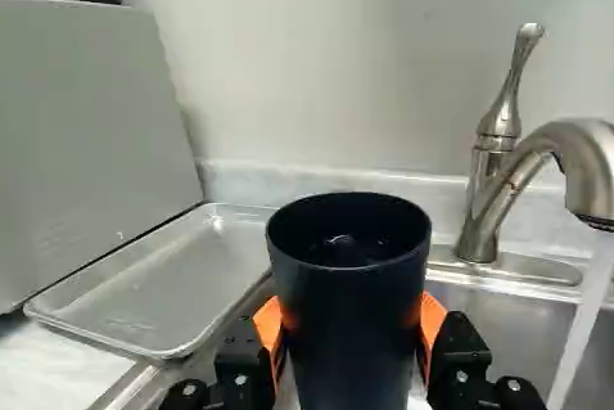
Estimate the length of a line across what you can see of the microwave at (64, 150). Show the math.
Real size ≈ 31.3 cm
Edges: (64, 0), (64, 275)
Apparent size = 275 - 0 = 275 px
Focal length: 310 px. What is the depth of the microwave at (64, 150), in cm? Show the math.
Depth = focal length · real size / apparent size = 310 · 31.3 / 275 = 35.3 cm
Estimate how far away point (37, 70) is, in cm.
31.3
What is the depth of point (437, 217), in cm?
49.1
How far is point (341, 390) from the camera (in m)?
0.140
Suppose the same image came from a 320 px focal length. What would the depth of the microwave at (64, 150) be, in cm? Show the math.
Depth = focal length · real size / apparent size = 320 · 31.3 / 275 = 36.4 cm
